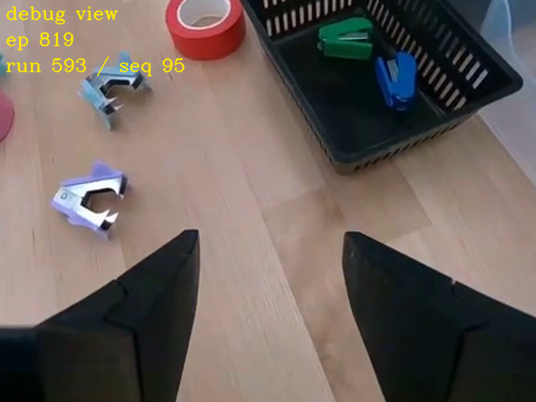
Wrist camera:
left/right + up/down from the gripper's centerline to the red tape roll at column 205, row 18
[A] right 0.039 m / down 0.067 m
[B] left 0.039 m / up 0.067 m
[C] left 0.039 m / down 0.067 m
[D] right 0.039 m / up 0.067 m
[B] left 0.039 m / up 0.067 m
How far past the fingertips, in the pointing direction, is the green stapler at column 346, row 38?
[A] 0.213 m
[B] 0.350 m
[A] 0.213 m
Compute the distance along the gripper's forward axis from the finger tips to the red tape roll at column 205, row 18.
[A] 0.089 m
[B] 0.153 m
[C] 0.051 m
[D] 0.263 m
[D] 0.263 m
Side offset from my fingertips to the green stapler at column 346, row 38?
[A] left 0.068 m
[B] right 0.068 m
[B] right 0.068 m
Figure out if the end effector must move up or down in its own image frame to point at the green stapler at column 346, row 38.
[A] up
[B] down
[A] up
